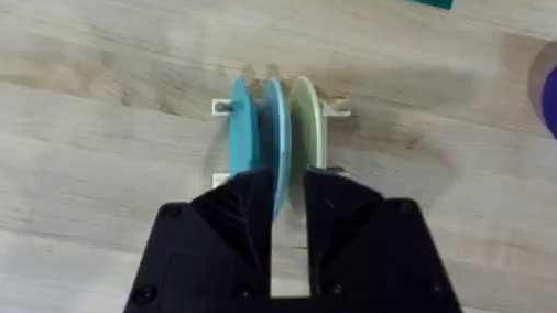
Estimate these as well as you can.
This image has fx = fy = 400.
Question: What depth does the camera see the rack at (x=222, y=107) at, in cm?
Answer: 35.5 cm

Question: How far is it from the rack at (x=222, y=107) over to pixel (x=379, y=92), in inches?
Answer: 5.8 in

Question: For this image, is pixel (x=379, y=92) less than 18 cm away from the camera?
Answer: no

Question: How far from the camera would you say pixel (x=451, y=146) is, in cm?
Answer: 38.9 cm

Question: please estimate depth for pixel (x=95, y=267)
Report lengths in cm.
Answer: 38.8 cm

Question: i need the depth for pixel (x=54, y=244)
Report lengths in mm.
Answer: 384 mm

